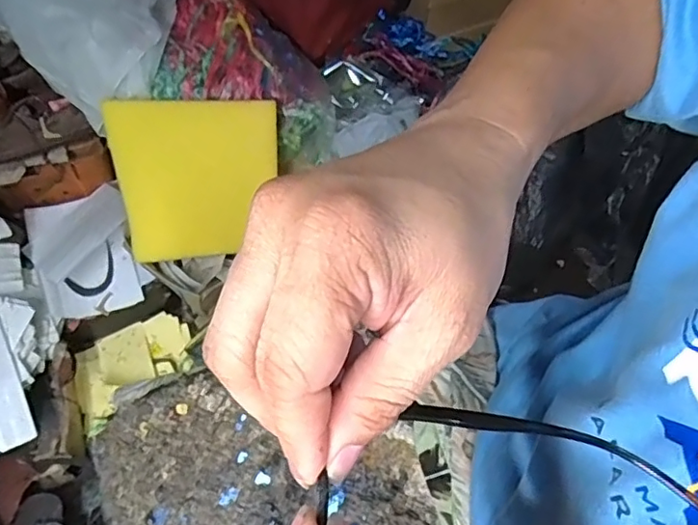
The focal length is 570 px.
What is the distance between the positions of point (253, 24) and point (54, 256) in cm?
48.1

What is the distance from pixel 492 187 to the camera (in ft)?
0.60

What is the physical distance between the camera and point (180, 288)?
889mm

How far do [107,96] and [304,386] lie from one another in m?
0.76

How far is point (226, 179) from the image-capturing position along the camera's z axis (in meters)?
0.85

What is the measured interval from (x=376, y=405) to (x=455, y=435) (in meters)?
0.26

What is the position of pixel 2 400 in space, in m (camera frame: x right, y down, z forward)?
(-0.460, 0.184, 0.759)

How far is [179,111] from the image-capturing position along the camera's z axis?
0.78 metres

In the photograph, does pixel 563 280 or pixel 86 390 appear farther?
pixel 563 280

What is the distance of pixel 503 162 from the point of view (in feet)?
0.62

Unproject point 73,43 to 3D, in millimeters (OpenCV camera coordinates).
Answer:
(-360, -286, 747)

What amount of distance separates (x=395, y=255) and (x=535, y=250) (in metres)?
0.94

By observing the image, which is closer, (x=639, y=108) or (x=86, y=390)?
(x=639, y=108)

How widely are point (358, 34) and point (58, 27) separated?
45.0 cm

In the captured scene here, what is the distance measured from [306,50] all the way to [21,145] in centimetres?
45.0

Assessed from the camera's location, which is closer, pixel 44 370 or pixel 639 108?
pixel 639 108

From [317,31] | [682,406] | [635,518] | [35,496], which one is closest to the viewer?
[682,406]

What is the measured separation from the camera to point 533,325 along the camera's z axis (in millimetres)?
467

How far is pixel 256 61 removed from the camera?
857mm

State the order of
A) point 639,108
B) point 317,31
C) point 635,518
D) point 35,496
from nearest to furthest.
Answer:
point 635,518 < point 639,108 < point 35,496 < point 317,31

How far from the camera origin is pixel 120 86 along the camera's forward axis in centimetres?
79.3

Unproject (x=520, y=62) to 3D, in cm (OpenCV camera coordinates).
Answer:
(6.6, -7.7, 22.1)

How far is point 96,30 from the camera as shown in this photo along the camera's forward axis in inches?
29.35
